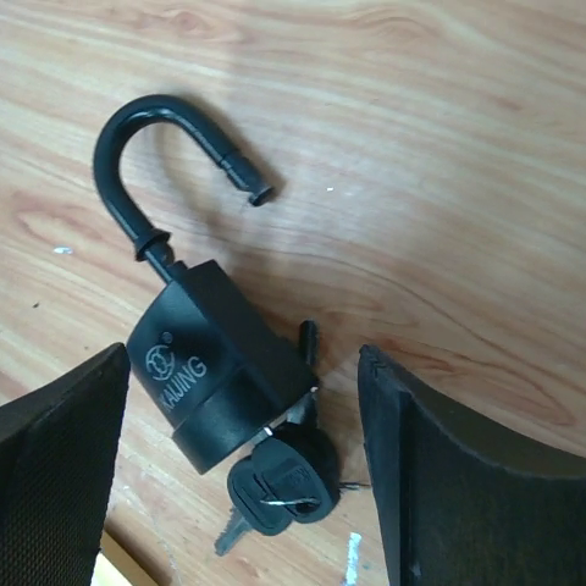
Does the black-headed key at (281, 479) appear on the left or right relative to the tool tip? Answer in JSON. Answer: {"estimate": "right"}
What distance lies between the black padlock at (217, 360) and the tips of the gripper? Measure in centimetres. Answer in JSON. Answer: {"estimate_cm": 1.1}
